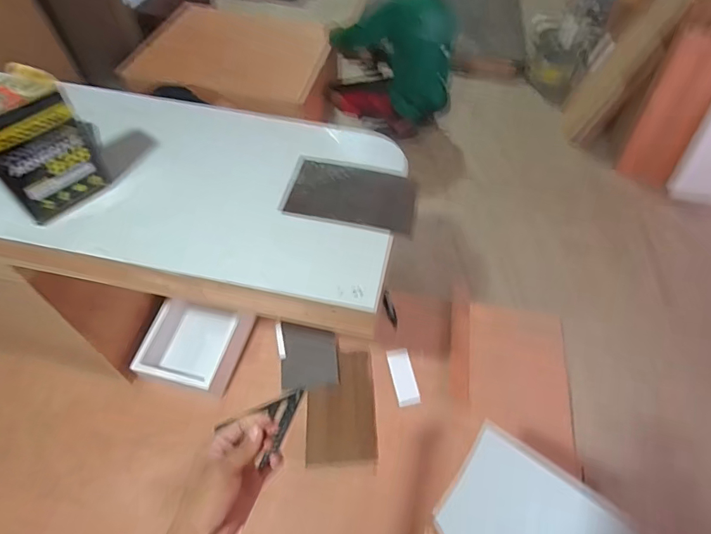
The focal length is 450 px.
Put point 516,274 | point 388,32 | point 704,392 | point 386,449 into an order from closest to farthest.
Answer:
1. point 386,449
2. point 704,392
3. point 516,274
4. point 388,32

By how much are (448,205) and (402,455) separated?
1.198 meters

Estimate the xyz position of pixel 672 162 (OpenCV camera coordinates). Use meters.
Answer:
(1.737, -0.576, 2.329)

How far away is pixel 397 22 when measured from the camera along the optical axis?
7.472 feet

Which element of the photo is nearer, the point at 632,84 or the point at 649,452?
the point at 649,452

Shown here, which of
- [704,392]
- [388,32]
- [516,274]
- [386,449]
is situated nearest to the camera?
[386,449]

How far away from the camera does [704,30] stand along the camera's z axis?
1.976 meters

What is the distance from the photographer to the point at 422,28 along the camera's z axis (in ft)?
7.168

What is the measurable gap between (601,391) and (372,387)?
94.1 centimetres

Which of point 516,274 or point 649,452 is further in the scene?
point 516,274

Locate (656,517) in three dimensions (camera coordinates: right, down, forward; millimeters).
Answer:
(1072, 886, 1582)

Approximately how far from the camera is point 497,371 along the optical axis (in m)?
1.571

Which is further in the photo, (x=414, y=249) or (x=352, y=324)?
(x=414, y=249)

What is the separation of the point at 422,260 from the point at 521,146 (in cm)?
99.0

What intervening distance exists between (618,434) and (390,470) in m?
0.940

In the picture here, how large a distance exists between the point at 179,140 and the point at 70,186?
27.6 centimetres

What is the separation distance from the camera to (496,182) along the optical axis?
8.123ft

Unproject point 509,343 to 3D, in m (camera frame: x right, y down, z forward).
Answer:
(0.562, 0.275, 1.613)

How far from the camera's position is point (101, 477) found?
1446 millimetres

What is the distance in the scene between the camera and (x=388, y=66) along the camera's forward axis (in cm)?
245.0

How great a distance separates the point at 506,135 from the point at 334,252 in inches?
63.81

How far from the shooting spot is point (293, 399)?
1.547 m

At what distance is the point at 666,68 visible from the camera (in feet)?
7.057
